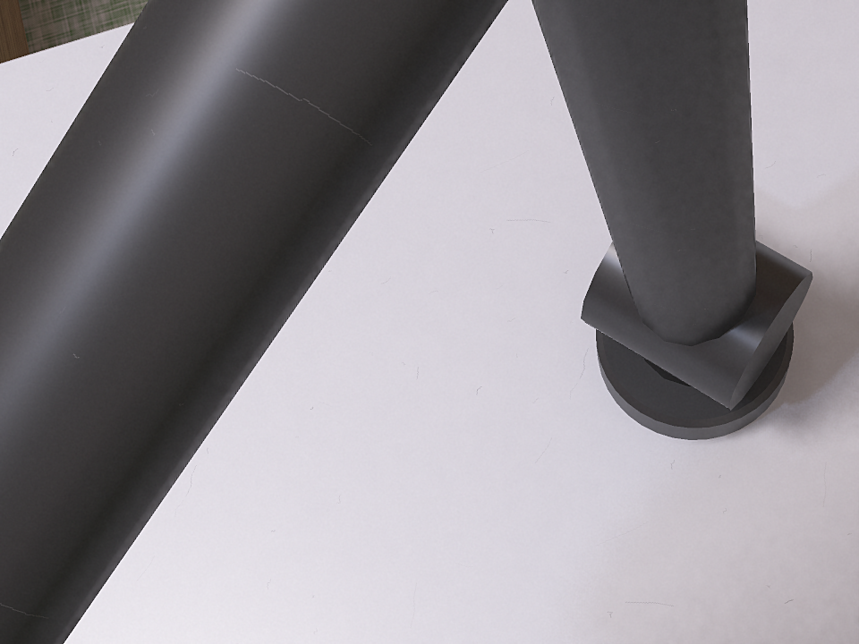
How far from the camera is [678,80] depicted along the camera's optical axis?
1.744ft

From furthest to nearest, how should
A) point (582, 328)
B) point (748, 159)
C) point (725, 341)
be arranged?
1. point (582, 328)
2. point (725, 341)
3. point (748, 159)

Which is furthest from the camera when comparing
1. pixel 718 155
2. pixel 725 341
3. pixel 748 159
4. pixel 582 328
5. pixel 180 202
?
pixel 582 328

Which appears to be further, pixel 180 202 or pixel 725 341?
pixel 725 341

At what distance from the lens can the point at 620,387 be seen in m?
0.991

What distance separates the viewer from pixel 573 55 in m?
0.526

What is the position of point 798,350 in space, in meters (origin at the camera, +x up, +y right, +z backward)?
(-0.017, 0.219, -1.020)

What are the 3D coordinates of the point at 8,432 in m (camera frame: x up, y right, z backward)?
(-0.025, -0.095, -0.388)

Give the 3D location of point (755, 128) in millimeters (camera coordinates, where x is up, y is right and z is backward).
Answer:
(121, 203, -1068)

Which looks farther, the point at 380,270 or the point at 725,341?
the point at 380,270

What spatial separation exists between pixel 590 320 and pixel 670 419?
8.6cm

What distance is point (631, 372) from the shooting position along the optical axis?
39.06 inches

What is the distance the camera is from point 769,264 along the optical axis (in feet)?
2.969

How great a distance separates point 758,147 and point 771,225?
0.174 feet

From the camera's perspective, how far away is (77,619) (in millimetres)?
434

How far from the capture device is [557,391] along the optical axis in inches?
40.57

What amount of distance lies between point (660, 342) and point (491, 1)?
55.9 centimetres

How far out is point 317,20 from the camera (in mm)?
356

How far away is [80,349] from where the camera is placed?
1.250ft

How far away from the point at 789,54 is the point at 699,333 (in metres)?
0.284

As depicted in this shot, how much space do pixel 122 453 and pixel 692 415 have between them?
0.626 meters

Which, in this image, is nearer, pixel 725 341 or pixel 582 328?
pixel 725 341

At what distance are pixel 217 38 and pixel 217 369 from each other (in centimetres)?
7.8
